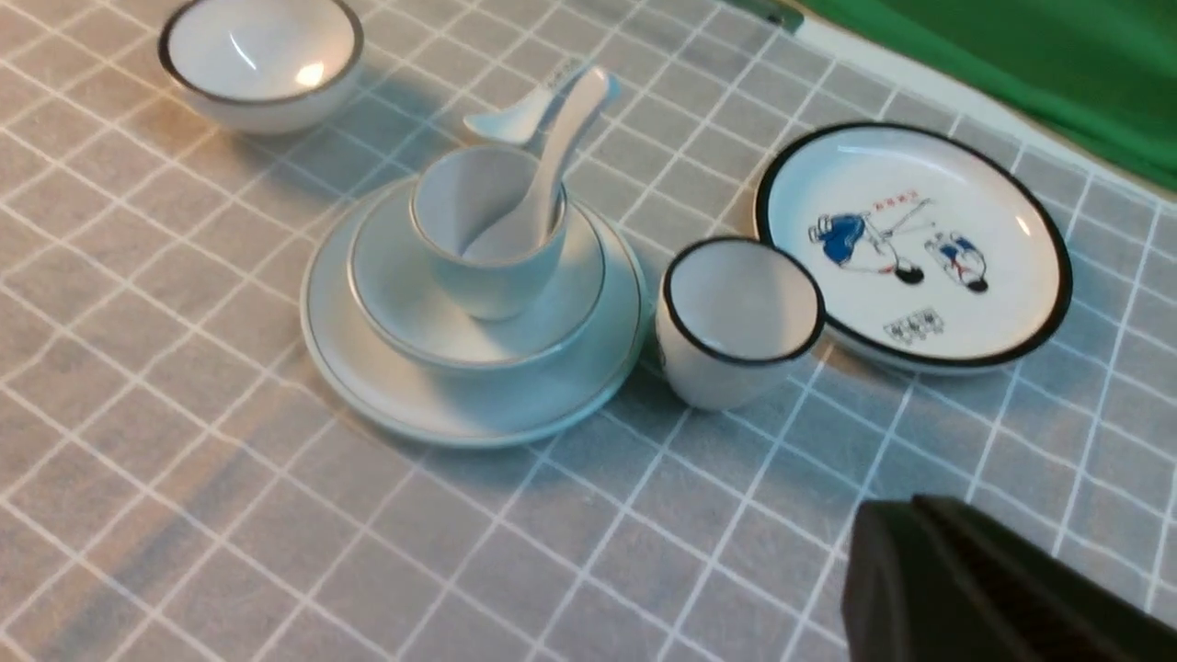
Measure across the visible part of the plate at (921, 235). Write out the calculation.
Actual size ≈ 18.5 cm
Edges: (829, 127), (1007, 362)
Size in the image = √((1007 - 829)² + (362 - 127)²) = 295 px
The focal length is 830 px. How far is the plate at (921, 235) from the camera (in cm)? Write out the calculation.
Depth = focal length × actual size / size in the image = 830 × 18.5 / 295 = 52.1 cm
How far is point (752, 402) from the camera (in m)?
0.450
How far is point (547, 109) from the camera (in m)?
0.534
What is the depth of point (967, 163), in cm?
54.2
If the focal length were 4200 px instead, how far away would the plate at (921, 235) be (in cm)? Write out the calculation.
Depth = focal length × actual size / size in the image = 4200 × 18.5 / 295 = 263.4 cm
